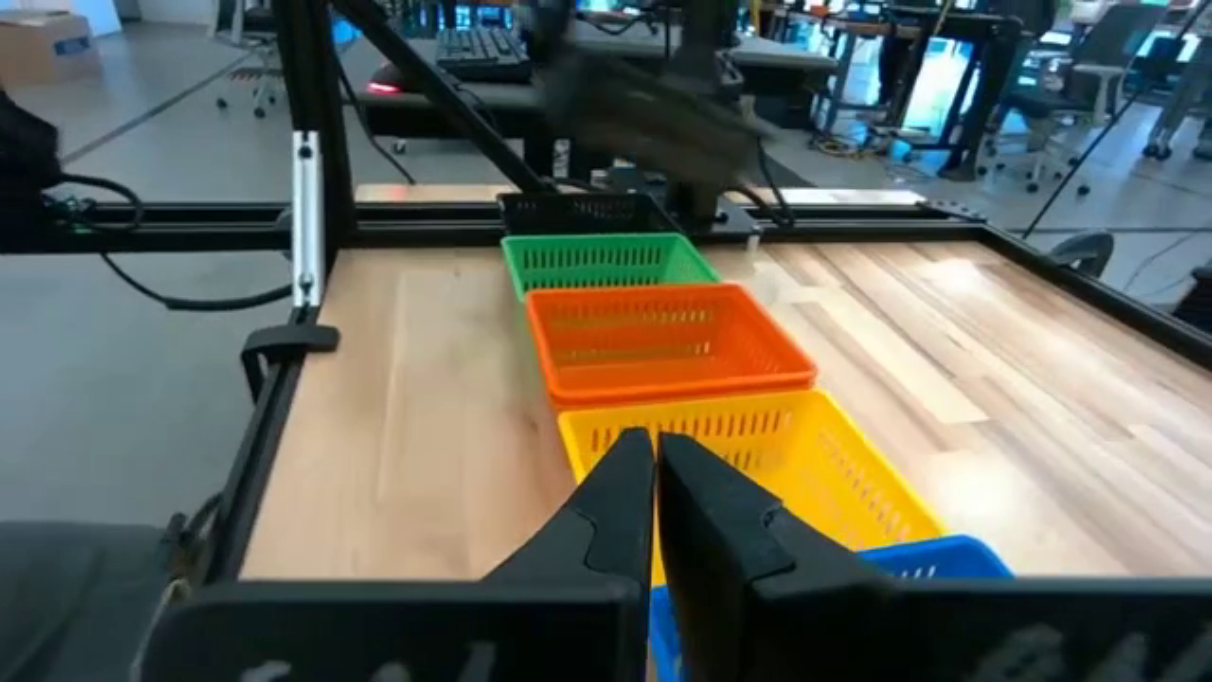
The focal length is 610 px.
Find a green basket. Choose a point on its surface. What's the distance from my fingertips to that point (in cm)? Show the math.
Where the fingertips would meet: pixel (661, 448), depth ≈ 10.9 cm
Green basket: pixel (578, 262), depth ≈ 49.3 cm
Forward = object depth − fingertip depth = 49.3 − 10.9 = 38.4 cm
Right of the fingertips ≈ -2.9 cm
Down from the fingertips ≈ -8.4 cm
Distance = √(forward² + right² + down²) = √(38.4² + (-2.9)² + (-8.4)²) = 39.4 cm
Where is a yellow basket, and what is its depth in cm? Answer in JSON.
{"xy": [784, 436], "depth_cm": 34.6}
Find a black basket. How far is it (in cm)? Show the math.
Pixel: (536, 215)
Edge pixels: (502, 214), (665, 214)
Apparent span = 665 − 502 = 163 px
Physical span ≈ 15.2 cm
Distance = focal length × physical span ÷ apparent span = 610 × 15.2 ÷ 163 = 56.9 cm
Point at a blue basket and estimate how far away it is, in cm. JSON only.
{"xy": [949, 557], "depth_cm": 24.7}
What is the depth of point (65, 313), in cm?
177.3
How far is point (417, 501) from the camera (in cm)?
32.5
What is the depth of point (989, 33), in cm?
354.2
